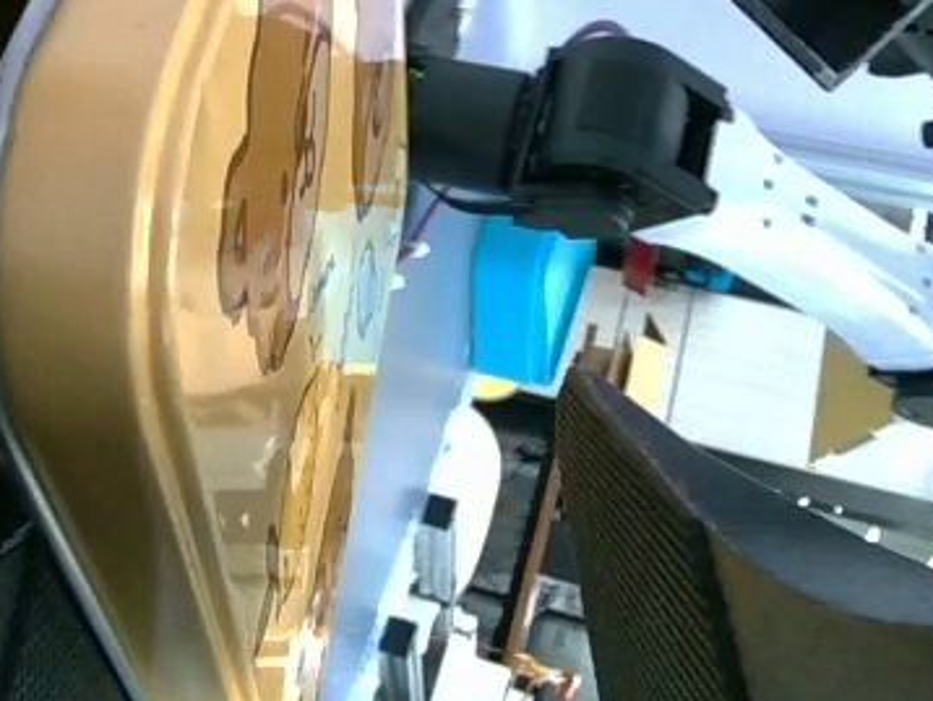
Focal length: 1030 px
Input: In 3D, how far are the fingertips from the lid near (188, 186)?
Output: 6.8 centimetres
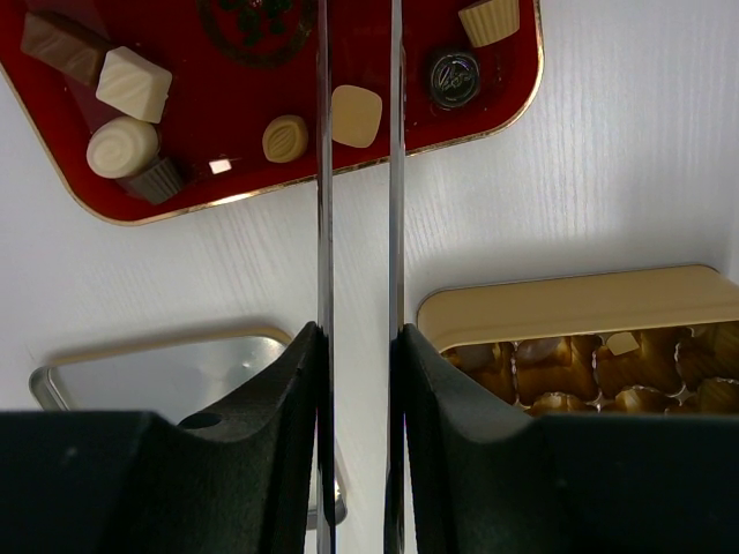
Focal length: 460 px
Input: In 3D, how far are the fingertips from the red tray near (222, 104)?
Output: 15.0 centimetres
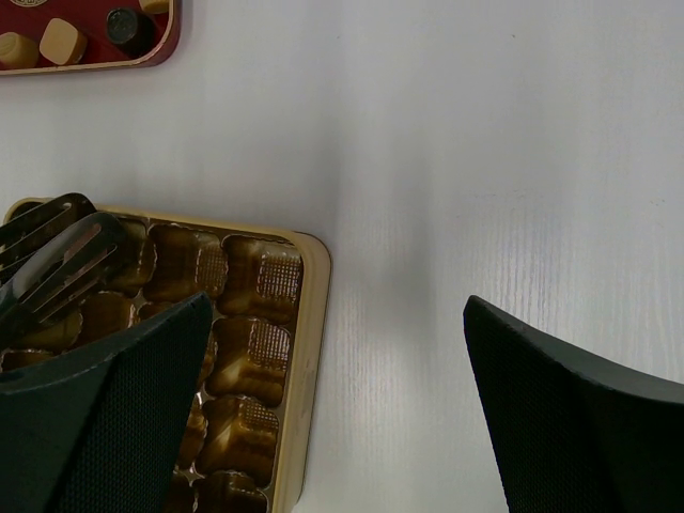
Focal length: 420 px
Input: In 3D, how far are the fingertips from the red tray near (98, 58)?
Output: 25.7 centimetres
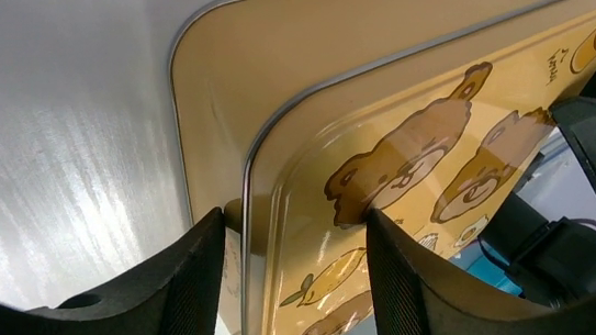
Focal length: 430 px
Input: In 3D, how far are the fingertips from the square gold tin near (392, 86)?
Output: 6.1 centimetres
